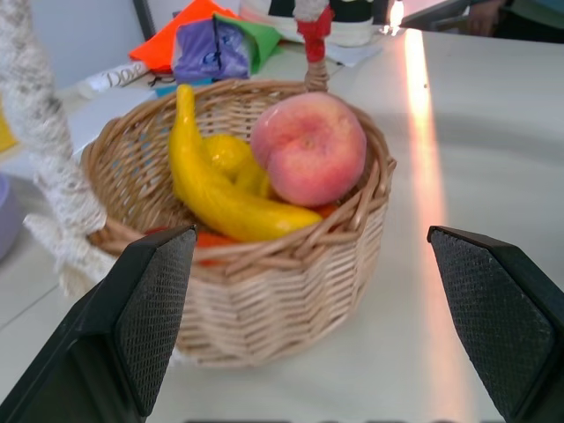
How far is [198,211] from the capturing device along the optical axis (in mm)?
244

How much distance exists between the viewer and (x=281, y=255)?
16.3 cm

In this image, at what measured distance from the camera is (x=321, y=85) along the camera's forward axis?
26.7 centimetres

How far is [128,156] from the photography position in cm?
26.5

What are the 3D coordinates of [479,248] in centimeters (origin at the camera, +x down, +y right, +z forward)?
(0.8, 4.4, 7.7)

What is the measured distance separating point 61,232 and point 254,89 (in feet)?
0.62

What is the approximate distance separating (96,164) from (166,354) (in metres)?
0.19

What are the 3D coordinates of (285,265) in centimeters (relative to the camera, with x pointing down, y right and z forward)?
(2.5, 0.2, 16.3)

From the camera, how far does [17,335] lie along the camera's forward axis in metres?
0.25

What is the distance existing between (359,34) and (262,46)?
0.21m

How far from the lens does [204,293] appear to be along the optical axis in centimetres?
16.4

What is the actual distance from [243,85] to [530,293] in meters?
0.27

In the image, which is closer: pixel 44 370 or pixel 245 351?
pixel 44 370

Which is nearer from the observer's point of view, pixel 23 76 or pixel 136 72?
pixel 23 76

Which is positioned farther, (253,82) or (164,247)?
(253,82)

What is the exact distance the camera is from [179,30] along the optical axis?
0.56 m

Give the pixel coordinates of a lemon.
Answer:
(231, 152)

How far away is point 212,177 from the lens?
24.7 centimetres
